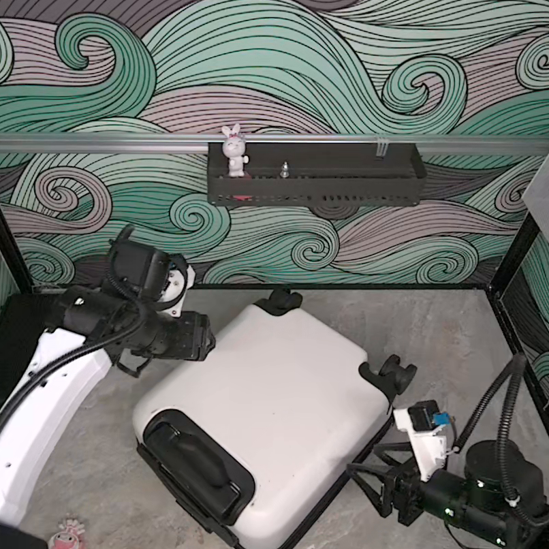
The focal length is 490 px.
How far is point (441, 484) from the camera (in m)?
0.595
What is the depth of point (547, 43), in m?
0.847
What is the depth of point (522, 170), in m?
1.034
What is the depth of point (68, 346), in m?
0.489
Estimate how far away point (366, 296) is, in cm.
123.2
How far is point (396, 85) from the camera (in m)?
0.900
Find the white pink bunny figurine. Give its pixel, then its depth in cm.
(233, 144), 90.1 cm
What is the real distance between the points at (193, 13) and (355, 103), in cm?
32.9
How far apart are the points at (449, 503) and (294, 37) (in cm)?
76.1
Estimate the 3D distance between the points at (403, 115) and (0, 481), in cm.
91.0
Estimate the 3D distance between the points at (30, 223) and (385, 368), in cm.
86.0
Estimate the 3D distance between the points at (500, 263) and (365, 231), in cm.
36.0
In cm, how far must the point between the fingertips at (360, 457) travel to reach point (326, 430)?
6.7
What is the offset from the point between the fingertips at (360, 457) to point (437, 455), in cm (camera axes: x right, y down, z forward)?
7.3, -2.5, -8.8
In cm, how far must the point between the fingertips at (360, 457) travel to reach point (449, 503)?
14.0
